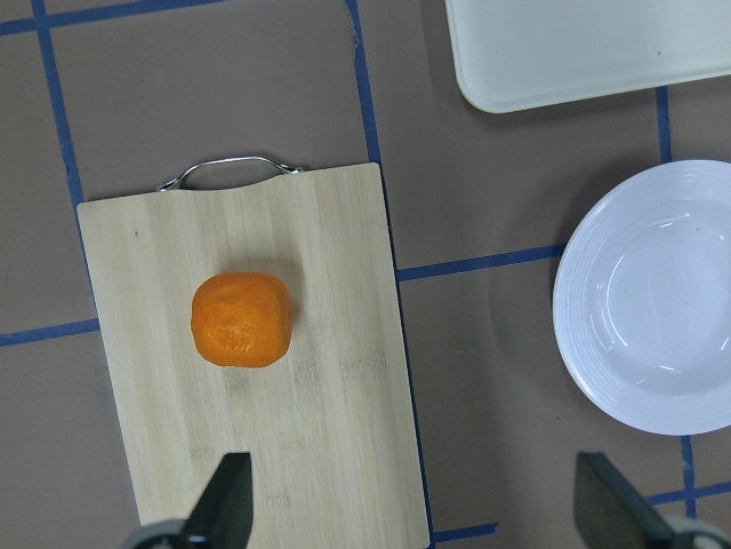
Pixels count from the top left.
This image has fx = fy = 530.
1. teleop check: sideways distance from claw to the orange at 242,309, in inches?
Looks like 4.0 in to the left.
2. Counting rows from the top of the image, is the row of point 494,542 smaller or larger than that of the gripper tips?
The row number is larger for point 494,542.
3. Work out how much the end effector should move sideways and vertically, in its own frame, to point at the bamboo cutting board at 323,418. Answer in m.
It's 0.052 m to the left and 0.093 m down.
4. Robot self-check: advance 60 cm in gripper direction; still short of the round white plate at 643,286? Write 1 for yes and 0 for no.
0
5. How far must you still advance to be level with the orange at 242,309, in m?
Roughly 0.208 m ahead of the tips.
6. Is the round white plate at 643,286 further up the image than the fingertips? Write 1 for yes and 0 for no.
1.
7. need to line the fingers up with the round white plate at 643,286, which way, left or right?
The round white plate at 643,286? right.
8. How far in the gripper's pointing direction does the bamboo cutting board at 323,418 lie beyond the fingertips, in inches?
It's 10.9 in.
